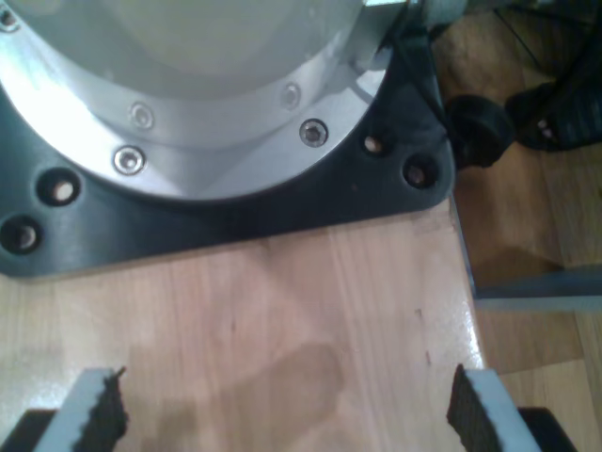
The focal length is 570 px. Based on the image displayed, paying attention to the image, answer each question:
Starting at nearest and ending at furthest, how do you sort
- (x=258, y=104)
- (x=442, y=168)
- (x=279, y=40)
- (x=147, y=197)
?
(x=279, y=40)
(x=258, y=104)
(x=147, y=197)
(x=442, y=168)

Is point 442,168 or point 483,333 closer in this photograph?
point 442,168

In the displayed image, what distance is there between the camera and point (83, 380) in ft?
0.391

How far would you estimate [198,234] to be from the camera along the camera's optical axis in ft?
0.529

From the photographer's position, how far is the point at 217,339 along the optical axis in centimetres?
17.7

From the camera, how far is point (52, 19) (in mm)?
80

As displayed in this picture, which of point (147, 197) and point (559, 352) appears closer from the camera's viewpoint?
point (147, 197)

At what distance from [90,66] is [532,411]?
10.6 cm

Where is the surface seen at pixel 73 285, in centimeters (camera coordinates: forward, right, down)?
(17.4, -6.9, 1.7)

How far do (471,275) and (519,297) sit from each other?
0.391 m

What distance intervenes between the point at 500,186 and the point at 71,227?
0.907 metres

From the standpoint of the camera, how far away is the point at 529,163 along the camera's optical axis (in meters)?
0.991

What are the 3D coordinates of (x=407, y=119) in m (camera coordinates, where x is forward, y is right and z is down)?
(0.189, 0.035, -0.037)

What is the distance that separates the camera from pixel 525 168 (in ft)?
3.245

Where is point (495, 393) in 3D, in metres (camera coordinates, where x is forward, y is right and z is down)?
(0.112, 0.037, 0.032)

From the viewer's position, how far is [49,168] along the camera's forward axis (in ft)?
0.554

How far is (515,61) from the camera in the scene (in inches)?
40.75

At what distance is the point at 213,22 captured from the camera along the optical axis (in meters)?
0.077

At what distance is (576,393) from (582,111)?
47.5cm

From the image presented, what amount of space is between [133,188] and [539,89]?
100.7 cm

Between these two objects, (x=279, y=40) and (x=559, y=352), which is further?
(x=559, y=352)

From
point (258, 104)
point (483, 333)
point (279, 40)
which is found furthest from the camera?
point (483, 333)

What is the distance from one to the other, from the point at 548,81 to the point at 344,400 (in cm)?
101.1
